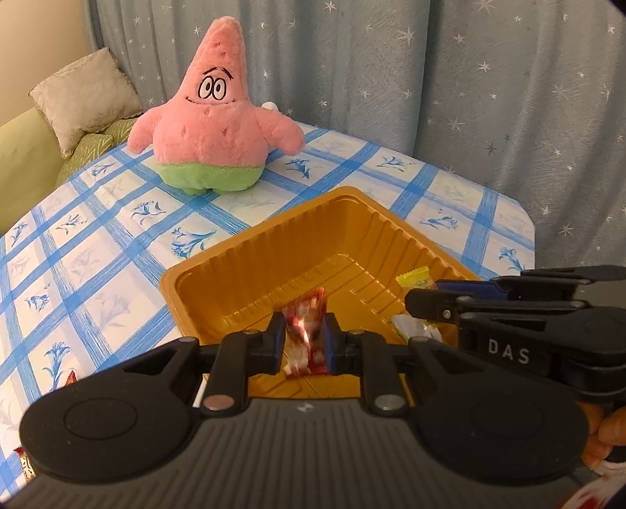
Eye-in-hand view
the point at (88, 67) or the point at (421, 166) farther away	The point at (88, 67).
the point at (152, 275) z-depth	31.1 cm.
the point at (213, 204) camera depth	39.8 cm.
real distance the point at (152, 275) to the point at (213, 204)	13.8 cm.
the point at (68, 279) camera distance	30.1 cm.
